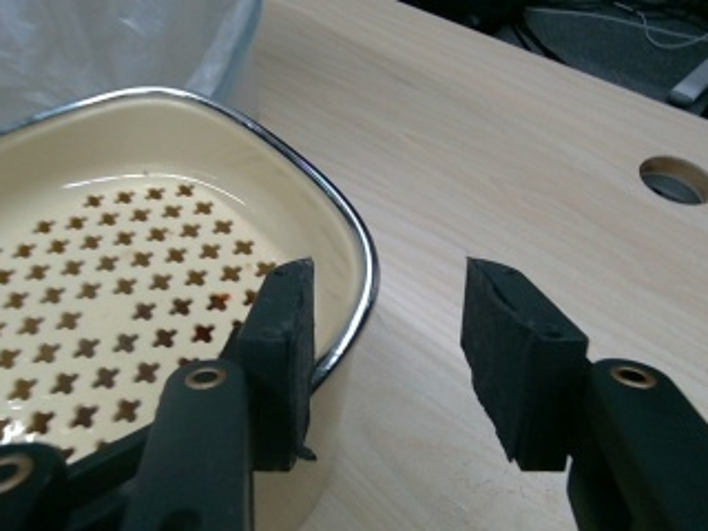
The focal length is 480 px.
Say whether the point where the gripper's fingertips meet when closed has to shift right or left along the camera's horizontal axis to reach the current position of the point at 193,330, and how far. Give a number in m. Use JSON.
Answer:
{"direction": "left", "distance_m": 0.056}

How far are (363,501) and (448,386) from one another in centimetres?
6.8

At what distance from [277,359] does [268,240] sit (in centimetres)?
9.7

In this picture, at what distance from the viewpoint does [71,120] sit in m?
0.164

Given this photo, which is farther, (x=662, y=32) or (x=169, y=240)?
(x=662, y=32)

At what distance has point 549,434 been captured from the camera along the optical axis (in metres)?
0.077

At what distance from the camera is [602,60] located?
62.73 inches

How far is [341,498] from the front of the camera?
0.689 feet

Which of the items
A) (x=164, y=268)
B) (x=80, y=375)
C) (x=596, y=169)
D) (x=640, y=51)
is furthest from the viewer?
(x=640, y=51)

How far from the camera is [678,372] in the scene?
0.810 ft

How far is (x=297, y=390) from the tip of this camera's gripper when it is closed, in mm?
43

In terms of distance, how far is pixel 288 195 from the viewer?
0.514 feet

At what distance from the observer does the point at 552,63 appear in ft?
1.394

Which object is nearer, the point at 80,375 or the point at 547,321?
the point at 547,321

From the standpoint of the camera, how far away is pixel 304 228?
15.4cm

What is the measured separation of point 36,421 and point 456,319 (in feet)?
0.650

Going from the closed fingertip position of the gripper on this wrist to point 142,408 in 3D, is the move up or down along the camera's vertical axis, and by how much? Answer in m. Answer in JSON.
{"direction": "down", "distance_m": 0.033}

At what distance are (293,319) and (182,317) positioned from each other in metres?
0.083

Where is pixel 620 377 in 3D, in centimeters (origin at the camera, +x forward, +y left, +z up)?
(6.9, -3.8, -1.6)

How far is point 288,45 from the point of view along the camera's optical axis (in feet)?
1.445

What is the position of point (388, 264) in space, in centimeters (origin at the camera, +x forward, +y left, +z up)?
(28.9, -2.0, 0.1)

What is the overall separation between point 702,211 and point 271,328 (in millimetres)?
346

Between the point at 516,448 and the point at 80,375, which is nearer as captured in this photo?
the point at 516,448

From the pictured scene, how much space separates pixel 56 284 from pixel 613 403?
0.158m

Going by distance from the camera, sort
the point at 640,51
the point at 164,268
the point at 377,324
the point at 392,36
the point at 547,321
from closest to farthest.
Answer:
the point at 547,321
the point at 164,268
the point at 377,324
the point at 392,36
the point at 640,51

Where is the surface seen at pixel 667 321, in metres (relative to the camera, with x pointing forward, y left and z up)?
(0.265, -0.172, -0.031)

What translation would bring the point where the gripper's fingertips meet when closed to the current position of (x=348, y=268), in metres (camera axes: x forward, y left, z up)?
(0.020, 0.009, 0.006)
